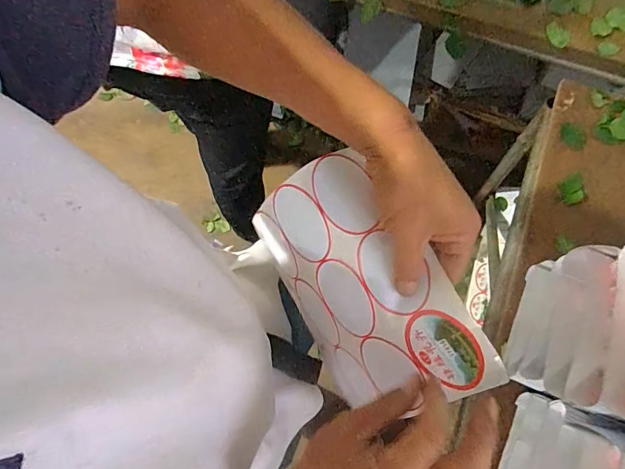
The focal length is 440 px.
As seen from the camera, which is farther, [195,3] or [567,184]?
[567,184]

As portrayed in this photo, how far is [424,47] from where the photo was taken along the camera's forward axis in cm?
118.1

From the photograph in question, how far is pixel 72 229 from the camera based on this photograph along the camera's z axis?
0.791ft

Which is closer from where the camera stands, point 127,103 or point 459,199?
point 459,199

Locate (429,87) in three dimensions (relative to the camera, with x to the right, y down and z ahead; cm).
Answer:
(34.2, -42.8, 124.7)

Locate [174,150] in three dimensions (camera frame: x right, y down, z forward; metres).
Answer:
(-0.452, -0.279, 1.500)

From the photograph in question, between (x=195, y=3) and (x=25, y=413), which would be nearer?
(x=25, y=413)

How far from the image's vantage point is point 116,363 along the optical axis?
0.785ft

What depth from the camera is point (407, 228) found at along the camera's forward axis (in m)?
0.308

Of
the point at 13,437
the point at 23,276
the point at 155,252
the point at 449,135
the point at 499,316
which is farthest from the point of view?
the point at 449,135

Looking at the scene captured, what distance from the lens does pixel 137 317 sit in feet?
0.863

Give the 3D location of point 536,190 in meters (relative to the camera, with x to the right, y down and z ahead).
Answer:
(0.364, -0.072, 0.679)

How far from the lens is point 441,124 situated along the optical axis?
131.0 centimetres

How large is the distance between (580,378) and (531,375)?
9.0 cm

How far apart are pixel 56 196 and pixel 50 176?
0.034 feet

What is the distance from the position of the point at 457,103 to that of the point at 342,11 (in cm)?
58.4

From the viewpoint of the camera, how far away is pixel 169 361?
267 millimetres

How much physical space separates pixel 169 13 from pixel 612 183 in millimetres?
681

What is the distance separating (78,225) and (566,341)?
0.496 m

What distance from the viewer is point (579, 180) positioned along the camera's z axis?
66.3 cm

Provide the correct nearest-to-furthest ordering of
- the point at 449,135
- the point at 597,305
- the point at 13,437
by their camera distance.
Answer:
the point at 13,437 → the point at 597,305 → the point at 449,135

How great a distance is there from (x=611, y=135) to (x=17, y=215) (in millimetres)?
798

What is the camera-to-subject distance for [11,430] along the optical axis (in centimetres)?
18.4
